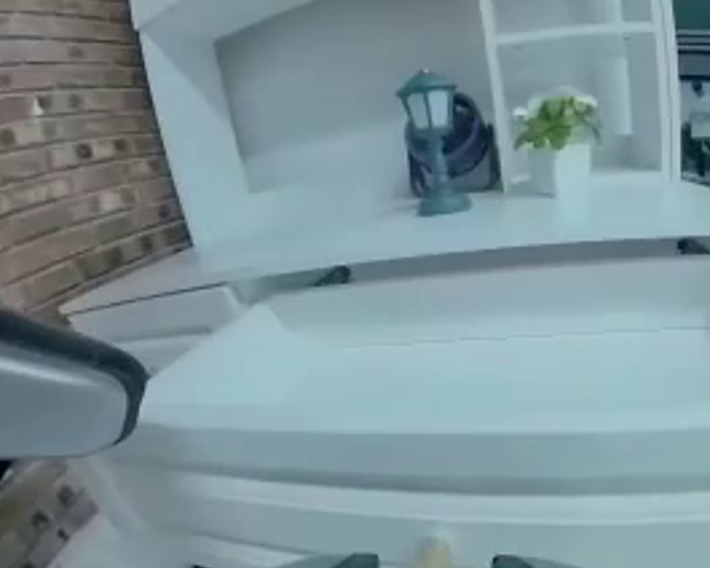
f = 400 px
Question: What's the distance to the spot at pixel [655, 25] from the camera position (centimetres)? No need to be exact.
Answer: 50 centimetres

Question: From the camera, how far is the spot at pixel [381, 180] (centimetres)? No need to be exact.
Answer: 107 centimetres

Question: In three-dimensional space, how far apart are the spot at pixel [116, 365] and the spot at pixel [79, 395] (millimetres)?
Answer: 15 millimetres

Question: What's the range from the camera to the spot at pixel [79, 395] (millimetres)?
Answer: 111 millimetres

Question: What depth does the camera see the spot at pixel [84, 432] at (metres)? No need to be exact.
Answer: 0.11 metres

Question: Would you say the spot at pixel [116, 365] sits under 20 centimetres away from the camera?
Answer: yes

